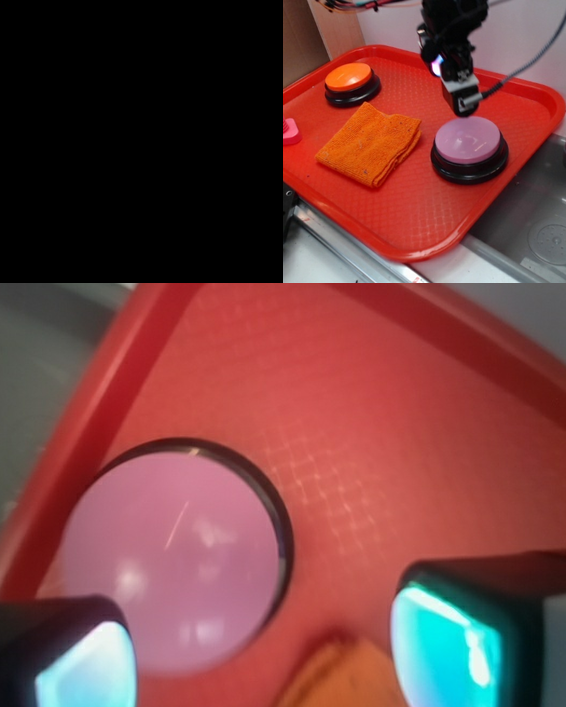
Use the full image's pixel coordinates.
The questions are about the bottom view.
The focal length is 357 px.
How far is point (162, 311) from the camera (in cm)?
13.5
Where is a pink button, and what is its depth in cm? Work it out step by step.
Location: (171, 549)
Edges: (90, 485), (266, 623)
Size in pixels = sqrt((266 - 90)^2 + (623 - 485)^2) = 224 px
Real size: about 7.1 cm
Distance = focal length * real size / size in pixels = 357 * 7.1 / 224 = 11.3 cm
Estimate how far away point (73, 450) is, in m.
0.127
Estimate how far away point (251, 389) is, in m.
0.147
